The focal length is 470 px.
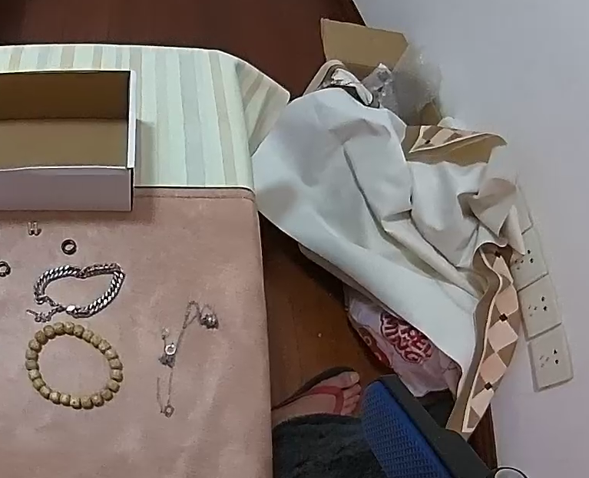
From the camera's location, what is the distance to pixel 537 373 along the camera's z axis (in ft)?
2.464

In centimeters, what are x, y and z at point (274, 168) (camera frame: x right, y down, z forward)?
(-3.8, -14.1, 95.0)

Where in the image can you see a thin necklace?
[168,351]

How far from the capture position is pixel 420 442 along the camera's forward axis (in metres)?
0.090

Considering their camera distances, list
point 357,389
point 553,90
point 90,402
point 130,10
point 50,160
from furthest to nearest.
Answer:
1. point 130,10
2. point 357,389
3. point 553,90
4. point 50,160
5. point 90,402

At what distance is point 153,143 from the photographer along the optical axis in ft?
1.539

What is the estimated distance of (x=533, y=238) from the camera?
2.568 ft

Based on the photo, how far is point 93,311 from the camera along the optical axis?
0.371 meters

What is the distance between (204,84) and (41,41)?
841 millimetres

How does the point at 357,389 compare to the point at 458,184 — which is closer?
the point at 458,184

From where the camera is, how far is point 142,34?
45.84 inches

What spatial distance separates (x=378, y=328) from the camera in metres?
0.819

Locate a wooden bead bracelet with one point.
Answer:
(75, 364)

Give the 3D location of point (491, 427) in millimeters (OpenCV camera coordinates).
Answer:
(416, 362, 842)

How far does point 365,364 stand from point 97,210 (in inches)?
25.68

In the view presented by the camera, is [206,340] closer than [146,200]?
Yes

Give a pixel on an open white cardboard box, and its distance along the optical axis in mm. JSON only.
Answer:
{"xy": [38, 185], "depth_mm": 363}

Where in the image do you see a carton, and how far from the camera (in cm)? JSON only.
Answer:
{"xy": [360, 45], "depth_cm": 102.7}

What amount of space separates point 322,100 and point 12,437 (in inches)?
31.42

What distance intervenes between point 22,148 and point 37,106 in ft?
0.159

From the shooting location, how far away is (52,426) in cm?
32.0

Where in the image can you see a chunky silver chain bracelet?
[83,289]
